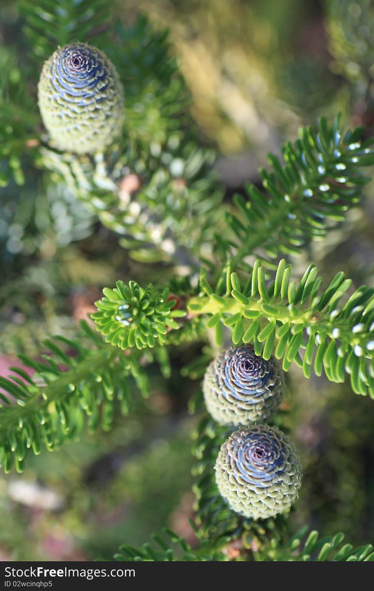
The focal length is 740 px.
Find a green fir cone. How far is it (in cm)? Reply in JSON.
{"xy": [80, 98], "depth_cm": 30.2}
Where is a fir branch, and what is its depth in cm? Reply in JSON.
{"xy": [298, 196], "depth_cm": 32.4}
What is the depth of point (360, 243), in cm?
42.4
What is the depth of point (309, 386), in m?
0.41
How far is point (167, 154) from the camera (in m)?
0.38
